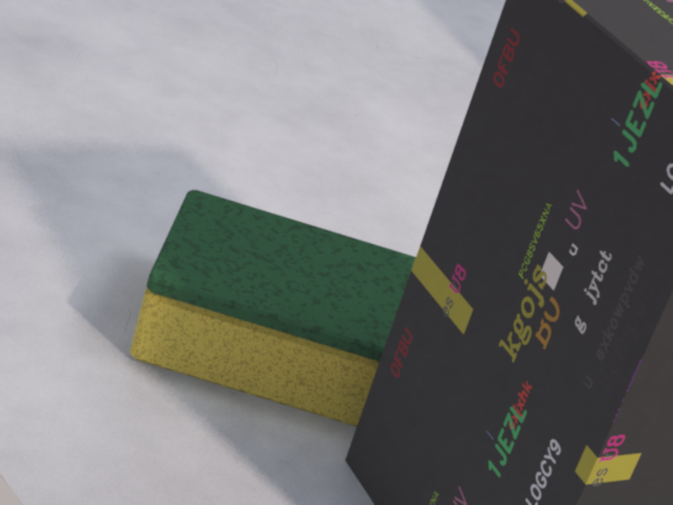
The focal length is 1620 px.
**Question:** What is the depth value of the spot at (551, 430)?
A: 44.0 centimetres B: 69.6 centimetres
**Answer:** A

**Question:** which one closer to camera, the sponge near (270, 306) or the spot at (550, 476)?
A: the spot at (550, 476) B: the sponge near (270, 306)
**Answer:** A

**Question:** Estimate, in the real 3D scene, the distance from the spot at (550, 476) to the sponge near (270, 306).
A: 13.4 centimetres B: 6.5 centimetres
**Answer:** A

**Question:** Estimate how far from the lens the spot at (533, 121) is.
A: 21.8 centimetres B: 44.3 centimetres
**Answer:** B

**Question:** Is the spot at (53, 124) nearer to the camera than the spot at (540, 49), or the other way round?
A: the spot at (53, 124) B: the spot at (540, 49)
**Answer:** B

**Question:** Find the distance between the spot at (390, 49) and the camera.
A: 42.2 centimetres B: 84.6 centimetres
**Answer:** B

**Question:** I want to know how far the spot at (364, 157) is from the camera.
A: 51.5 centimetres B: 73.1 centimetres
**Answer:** B

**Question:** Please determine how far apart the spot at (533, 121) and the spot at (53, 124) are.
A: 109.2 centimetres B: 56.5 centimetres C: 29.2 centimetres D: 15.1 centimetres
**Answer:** C

